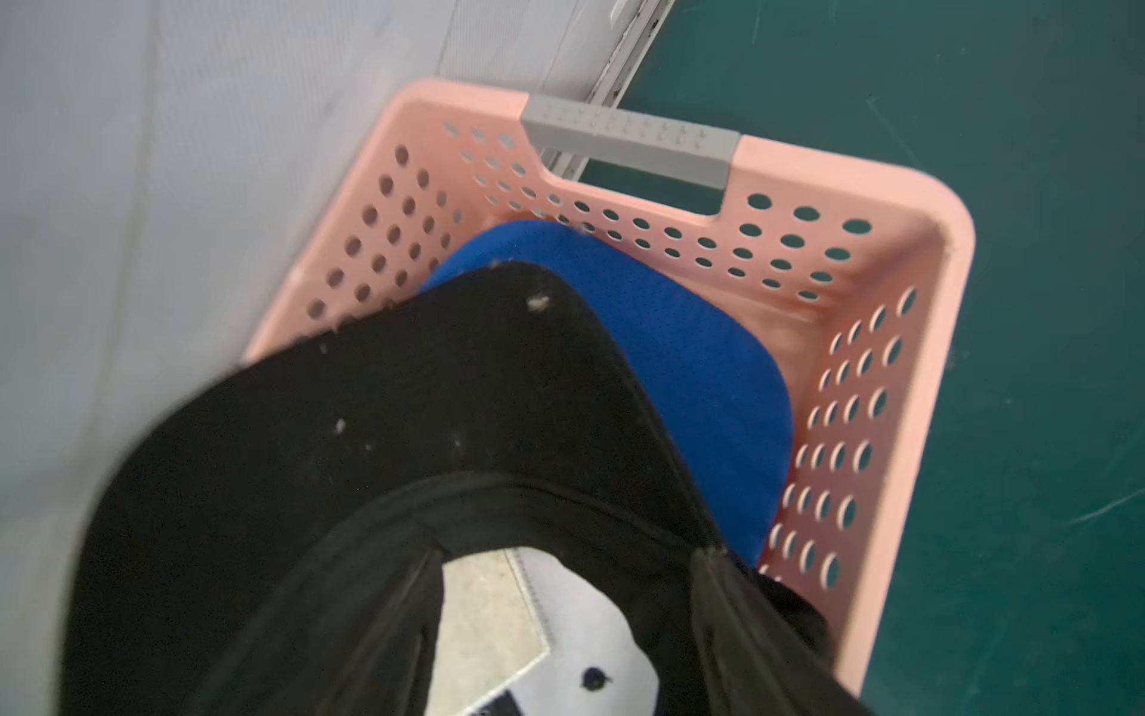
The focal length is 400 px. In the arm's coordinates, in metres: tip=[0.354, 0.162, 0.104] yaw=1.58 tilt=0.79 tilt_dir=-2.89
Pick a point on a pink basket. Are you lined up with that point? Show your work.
Pink basket: at (836, 269)
Going straight down, the gripper lands at: (616, 525)
Gap right in the image ≈ 0.091 m
Gap up in the image ≈ 0.087 m
Image right, in the arm's axes = (cos(yaw), sin(yaw)) = (cos(1.58), sin(1.58)) = (-0.009, 1.000)
Image up, in the arm's axes = (-sin(yaw), cos(yaw)) = (-1.000, -0.009)
Move = gap right * image right + gap up * image up = 0.091 * (-0.009, 1.000) + 0.087 * (-1.000, -0.009) = (-0.088, 0.090) m
New position = tip + move = (0.354, 0.162) + (-0.088, 0.090) = (0.266, 0.252) m
Length of the move = sqrt((-0.088)^2 + 0.090^2) = 0.126 m
Lined up (within 0.02 m)? 0.126 >= 0.02, so no
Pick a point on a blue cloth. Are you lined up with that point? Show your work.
Blue cloth: at (709, 376)
Going straight down, the gripper lands at: (616, 525)
Gap right in the image ≈ 0.046 m
Gap up in the image ≈ 0.060 m
Image right, in the arm's axes = (cos(yaw), sin(yaw)) = (cos(1.58), sin(1.58)) = (-0.009, 1.000)
Image up, in the arm's axes = (-sin(yaw), cos(yaw)) = (-1.000, -0.009)
Move = gap right * image right + gap up * image up = 0.046 * (-0.009, 1.000) + 0.060 * (-1.000, -0.009) = (-0.060, 0.045) m
New position = tip + move = (0.354, 0.162) + (-0.060, 0.045) = (0.294, 0.207) m
Length of the move = sqrt((-0.060)^2 + 0.045^2) = 0.075 m
Lined up (within 0.02 m)? 0.075 >= 0.02, so no
